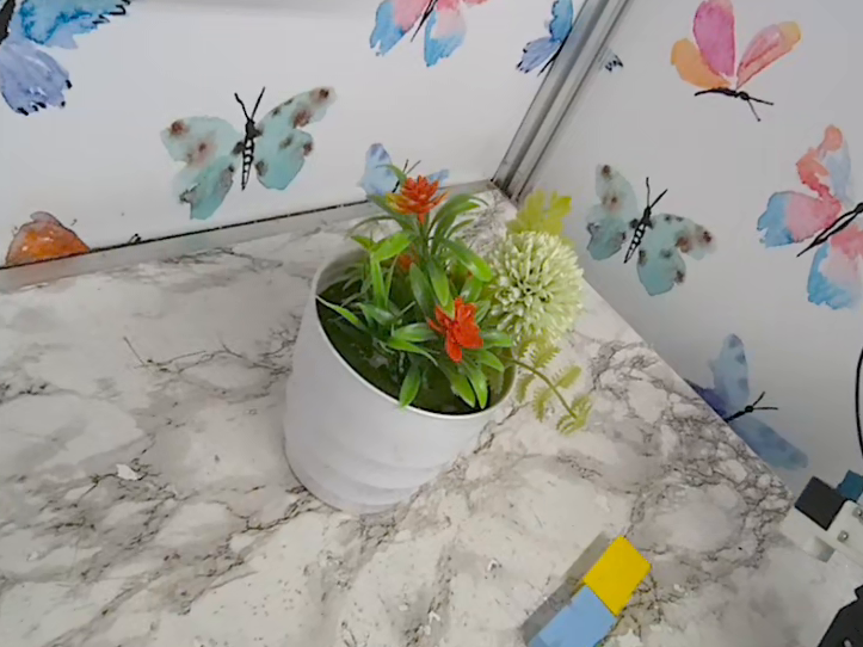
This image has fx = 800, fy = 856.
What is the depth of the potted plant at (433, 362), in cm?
42.6
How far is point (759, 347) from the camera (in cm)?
81.3
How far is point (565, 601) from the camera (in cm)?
53.6
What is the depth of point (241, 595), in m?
0.44
